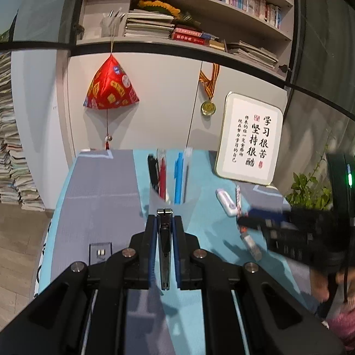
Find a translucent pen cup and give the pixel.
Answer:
[166, 195]

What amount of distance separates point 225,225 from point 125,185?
23.5 cm

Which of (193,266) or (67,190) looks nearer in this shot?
(193,266)

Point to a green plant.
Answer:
(307, 188)

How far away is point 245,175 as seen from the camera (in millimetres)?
451

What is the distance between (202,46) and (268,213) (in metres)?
0.652

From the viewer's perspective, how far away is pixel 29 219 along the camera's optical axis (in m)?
0.709

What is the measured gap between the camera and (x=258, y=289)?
0.162ft

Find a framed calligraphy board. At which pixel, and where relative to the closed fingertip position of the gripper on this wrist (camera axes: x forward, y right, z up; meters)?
(250, 139), offset (0.301, 0.215, 0.141)

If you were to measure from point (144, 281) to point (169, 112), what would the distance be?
0.669 meters

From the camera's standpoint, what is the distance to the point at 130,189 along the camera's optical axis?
35.8 centimetres

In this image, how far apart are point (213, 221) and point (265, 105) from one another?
362 mm

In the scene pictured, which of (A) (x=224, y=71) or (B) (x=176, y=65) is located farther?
(A) (x=224, y=71)

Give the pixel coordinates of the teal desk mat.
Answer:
(204, 191)

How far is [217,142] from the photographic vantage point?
792mm

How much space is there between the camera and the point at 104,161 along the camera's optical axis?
1.401ft

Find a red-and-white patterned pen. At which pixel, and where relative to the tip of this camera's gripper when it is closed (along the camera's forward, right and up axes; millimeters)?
[238,198], offset (254, 156, -14)

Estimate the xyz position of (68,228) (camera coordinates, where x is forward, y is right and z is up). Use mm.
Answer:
(244, -194, -93)

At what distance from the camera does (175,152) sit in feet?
1.712

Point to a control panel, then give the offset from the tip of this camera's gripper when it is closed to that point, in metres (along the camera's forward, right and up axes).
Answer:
(100, 252), offset (0.098, -0.113, -0.086)

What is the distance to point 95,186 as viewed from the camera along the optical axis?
344 millimetres

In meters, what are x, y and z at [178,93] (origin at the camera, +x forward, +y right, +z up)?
(0.609, 0.008, 0.334)

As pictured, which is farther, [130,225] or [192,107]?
[192,107]
